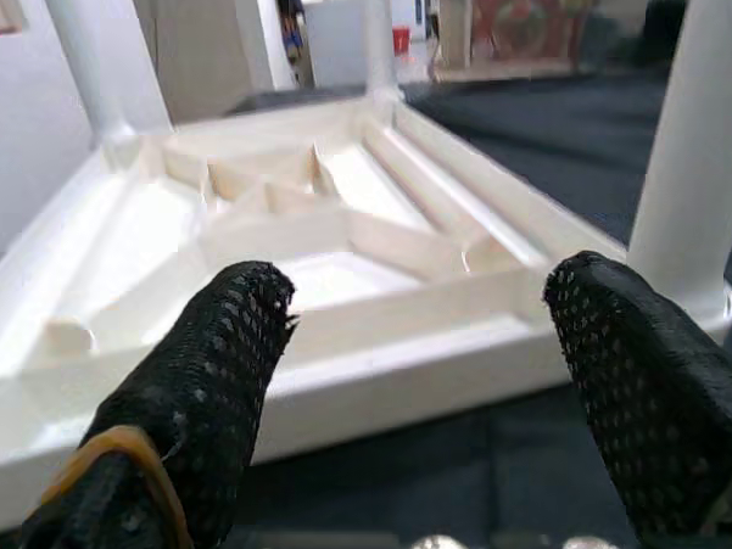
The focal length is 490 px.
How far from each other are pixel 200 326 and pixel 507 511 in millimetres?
113

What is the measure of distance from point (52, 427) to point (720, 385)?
189mm

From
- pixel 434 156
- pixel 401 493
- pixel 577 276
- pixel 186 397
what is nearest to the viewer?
pixel 186 397

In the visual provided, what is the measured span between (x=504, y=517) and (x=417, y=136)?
0.956 feet

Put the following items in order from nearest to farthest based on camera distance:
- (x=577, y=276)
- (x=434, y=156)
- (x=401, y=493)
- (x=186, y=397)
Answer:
(x=186, y=397)
(x=577, y=276)
(x=401, y=493)
(x=434, y=156)

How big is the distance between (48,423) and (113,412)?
0.456ft

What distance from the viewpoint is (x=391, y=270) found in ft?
0.77

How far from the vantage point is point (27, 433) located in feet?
0.54

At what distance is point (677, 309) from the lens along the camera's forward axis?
71mm

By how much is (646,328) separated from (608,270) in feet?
0.05

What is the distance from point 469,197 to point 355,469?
6.77 inches

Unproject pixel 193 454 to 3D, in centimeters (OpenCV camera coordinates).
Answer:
(-2.1, 2.2, 6.0)

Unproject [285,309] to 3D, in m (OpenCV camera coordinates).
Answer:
(-0.016, 0.007, 0.100)

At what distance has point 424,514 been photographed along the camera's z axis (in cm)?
14.5

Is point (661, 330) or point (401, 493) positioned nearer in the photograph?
point (661, 330)

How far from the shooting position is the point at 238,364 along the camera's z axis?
0.242 ft

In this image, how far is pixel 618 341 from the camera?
7.4cm

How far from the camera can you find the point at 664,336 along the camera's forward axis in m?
0.07

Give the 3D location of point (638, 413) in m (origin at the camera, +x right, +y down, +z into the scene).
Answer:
(0.039, 0.020, 0.069)

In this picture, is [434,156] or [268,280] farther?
[434,156]

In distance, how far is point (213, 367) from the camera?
0.07m

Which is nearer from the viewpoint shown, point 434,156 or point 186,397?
point 186,397

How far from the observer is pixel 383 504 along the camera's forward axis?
5.86 inches
